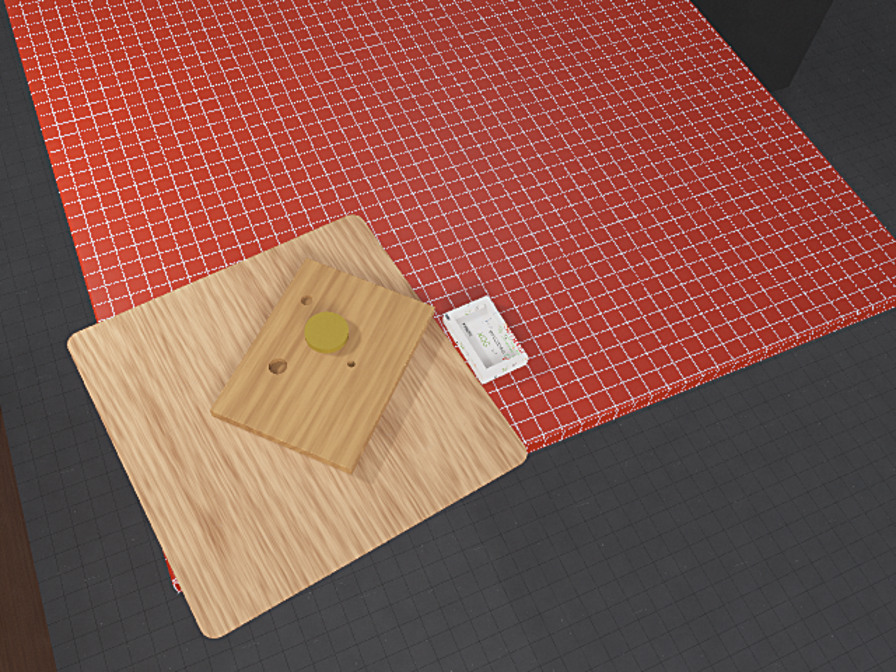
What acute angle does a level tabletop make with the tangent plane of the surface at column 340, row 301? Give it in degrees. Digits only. 0
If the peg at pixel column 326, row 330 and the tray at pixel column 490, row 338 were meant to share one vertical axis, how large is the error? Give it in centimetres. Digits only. 16
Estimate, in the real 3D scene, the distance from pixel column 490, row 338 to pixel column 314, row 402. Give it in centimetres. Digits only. 19
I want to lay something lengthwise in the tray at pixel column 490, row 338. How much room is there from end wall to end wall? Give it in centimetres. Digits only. 7
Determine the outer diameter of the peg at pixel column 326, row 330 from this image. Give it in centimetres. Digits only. 4
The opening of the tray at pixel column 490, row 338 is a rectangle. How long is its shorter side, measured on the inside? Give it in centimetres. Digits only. 4
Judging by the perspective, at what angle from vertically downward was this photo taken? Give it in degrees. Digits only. 32
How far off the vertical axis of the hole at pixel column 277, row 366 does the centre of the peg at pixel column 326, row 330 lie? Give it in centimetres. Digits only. 6
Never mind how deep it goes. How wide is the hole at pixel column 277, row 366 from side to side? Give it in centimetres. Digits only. 2
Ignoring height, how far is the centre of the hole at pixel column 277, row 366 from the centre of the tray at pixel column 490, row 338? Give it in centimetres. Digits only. 21
